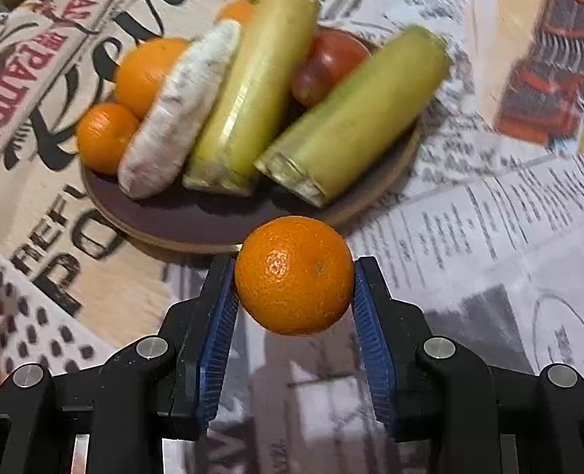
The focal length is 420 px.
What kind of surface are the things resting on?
They are on a light cloth printed with dark patterns and rows of small marks.
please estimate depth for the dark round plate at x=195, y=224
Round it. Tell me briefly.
About 7 inches from the camera.
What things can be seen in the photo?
Toy-like fruits and vegetables, a plate, a patterned cloth, gripper fingers
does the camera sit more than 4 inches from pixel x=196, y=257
Yep
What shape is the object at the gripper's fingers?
It is round, like a ball.
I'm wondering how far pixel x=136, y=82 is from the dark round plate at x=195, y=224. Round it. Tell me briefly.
Straight line: 4 inches.
